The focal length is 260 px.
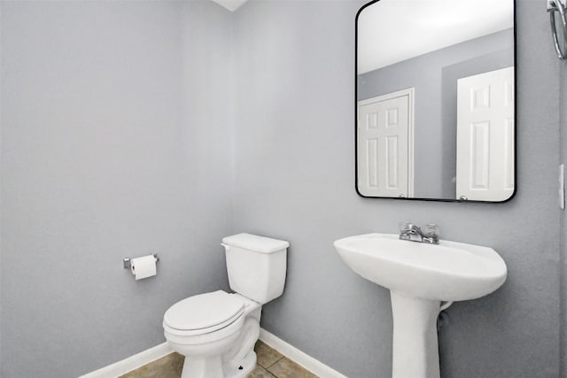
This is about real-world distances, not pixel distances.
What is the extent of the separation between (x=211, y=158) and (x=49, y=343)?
1.38 metres

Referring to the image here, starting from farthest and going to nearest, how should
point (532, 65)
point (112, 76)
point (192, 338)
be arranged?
point (112, 76), point (192, 338), point (532, 65)

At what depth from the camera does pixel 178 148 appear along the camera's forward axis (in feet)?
5.97

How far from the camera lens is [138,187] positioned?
1.65 m

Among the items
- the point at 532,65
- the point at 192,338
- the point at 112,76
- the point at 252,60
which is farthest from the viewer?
the point at 252,60

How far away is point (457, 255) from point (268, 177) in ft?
3.90

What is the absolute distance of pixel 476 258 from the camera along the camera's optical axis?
0.95m

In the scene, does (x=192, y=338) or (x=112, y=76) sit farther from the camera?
(x=112, y=76)

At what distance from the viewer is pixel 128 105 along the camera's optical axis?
160cm

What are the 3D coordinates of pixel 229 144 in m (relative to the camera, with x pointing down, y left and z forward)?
(-0.35, 0.43, 2.11)

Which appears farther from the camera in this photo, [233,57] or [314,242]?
[233,57]

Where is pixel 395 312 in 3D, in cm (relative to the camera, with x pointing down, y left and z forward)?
(50, -45, 106)

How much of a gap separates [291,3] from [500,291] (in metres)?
1.86

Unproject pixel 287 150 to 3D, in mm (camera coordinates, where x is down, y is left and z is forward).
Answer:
(-249, -26, 1726)

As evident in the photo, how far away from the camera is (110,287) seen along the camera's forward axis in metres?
1.56

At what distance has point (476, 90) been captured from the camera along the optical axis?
1.02 meters

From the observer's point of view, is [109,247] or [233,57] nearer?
[109,247]

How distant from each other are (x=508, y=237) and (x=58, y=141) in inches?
82.3

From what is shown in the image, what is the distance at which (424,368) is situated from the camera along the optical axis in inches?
39.6

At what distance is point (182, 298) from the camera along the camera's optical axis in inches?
73.2

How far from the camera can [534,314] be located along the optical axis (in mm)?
933

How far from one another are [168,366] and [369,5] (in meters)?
2.36

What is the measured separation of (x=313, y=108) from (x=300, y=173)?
40 cm
